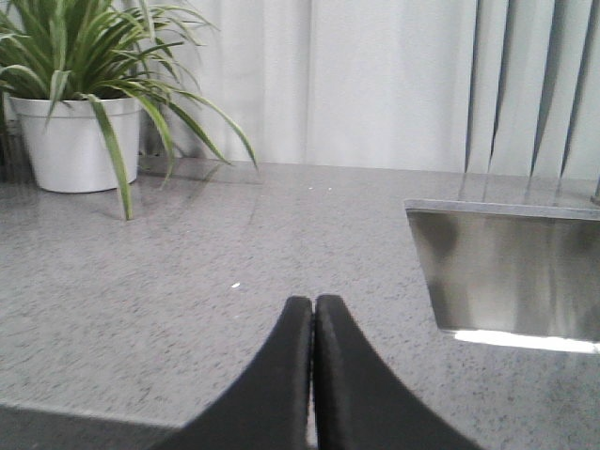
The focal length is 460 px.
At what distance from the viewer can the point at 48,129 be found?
58.6 cm

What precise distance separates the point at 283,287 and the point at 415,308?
0.366ft

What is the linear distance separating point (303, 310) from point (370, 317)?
0.273 m

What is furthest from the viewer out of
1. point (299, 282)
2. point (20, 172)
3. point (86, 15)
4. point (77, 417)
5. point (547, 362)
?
point (20, 172)

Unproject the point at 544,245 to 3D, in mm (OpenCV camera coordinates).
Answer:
(323, 27, 629)

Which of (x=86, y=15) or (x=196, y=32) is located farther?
(x=196, y=32)

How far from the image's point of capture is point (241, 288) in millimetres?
403

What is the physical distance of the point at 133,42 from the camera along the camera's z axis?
60.0 centimetres

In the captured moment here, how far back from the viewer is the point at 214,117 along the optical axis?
0.845m

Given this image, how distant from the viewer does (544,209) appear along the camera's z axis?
0.651m

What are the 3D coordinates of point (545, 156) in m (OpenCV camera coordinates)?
(0.409, -0.115, 0.786)

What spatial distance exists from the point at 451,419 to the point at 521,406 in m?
0.045

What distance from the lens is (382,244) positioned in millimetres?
506

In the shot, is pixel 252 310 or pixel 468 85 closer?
pixel 252 310

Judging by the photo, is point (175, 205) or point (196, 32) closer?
point (175, 205)

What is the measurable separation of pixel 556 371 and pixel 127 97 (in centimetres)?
57.4

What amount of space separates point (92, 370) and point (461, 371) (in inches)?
9.22

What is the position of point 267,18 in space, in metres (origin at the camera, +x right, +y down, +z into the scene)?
(-0.054, -0.341, 0.754)

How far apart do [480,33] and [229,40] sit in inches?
16.12

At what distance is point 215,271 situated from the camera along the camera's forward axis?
16.92 inches

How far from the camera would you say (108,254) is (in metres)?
0.458

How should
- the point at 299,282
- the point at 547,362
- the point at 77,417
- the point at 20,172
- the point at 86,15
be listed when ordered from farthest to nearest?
the point at 20,172
the point at 86,15
the point at 299,282
the point at 547,362
the point at 77,417

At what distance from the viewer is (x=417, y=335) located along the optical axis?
0.346m
